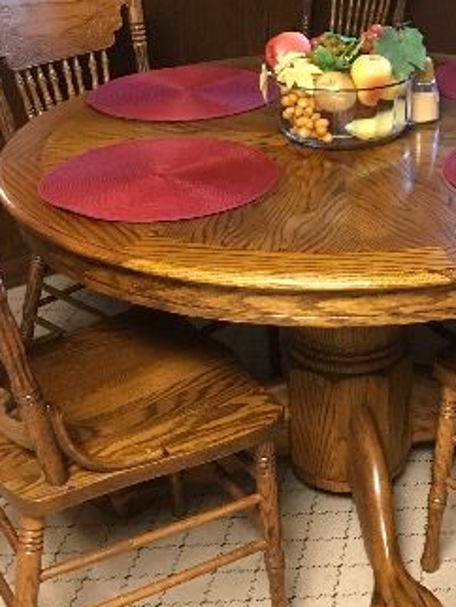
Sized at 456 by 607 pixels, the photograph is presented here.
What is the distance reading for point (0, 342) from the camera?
1451 millimetres

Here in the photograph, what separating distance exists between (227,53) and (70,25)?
964 millimetres

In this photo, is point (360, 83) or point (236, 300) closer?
point (236, 300)

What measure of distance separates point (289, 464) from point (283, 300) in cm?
89

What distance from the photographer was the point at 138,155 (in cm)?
182

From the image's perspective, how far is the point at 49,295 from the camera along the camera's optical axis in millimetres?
2861

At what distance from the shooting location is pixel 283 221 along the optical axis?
157cm

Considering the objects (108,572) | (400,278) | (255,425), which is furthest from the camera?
(108,572)

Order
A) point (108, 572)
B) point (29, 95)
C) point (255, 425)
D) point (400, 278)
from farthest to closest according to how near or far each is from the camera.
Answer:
point (29, 95)
point (108, 572)
point (255, 425)
point (400, 278)

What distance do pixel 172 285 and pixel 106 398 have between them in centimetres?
34

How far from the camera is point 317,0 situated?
344cm

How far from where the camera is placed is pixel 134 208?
161 cm

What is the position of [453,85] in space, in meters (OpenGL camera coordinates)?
(0.46, 0.44, -2.14)

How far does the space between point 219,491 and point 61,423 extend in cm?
80

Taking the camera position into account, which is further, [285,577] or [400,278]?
[285,577]

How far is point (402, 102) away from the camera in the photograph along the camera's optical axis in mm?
1867

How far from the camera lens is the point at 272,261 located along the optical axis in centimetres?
146

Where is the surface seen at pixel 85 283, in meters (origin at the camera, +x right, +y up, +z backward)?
(-0.21, 0.03, -1.61)

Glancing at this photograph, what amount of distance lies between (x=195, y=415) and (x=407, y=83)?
68cm

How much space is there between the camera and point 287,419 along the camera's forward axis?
2219mm

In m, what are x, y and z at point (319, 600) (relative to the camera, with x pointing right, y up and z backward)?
(0.17, -0.53, -1.98)

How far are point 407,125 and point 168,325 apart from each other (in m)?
0.57

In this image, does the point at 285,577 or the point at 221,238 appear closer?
the point at 221,238
